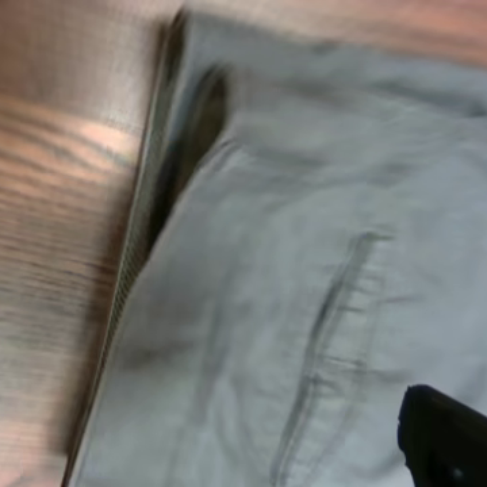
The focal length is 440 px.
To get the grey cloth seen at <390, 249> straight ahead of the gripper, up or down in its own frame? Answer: Down
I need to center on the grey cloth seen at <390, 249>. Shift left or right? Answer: Right
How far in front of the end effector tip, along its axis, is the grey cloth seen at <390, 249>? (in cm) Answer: 12.4 centimeters
